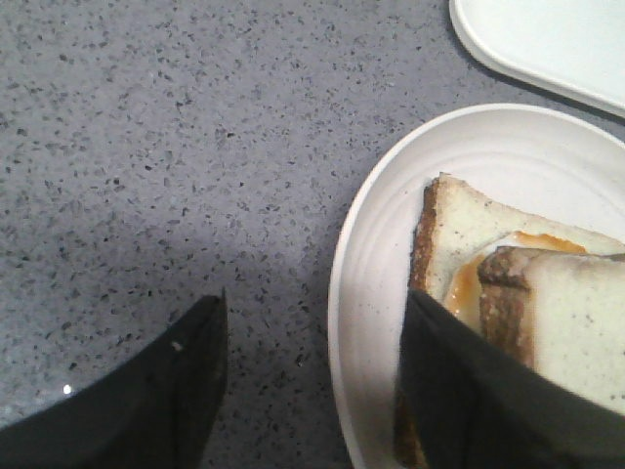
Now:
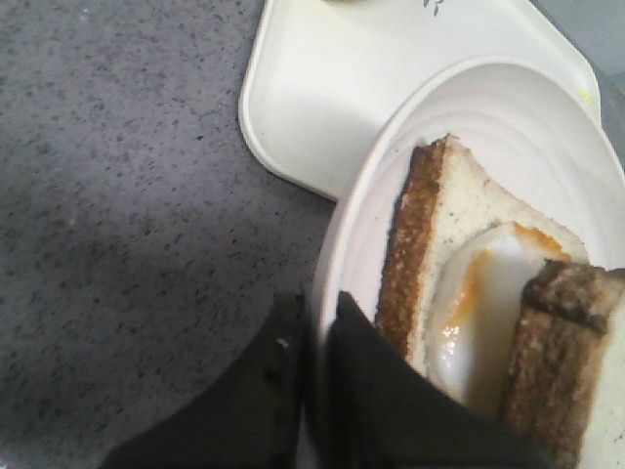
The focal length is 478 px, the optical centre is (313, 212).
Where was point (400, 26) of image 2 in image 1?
out of view
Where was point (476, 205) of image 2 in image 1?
moved
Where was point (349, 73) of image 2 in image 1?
out of view
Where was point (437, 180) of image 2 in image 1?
moved
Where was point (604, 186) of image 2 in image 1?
out of view
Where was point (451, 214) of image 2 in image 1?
moved
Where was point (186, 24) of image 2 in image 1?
out of view
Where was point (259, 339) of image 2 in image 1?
on the gripper
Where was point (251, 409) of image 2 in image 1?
on the gripper
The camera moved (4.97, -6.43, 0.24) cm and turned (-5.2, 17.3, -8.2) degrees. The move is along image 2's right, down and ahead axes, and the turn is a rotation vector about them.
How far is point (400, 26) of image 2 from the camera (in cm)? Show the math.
Same point in image 1: out of view, so can't triangulate
Depth ≈ 34.7 cm
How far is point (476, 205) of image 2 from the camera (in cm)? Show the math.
Same point in image 1: it moved, so can't triangulate
Depth ≈ 15.8 cm
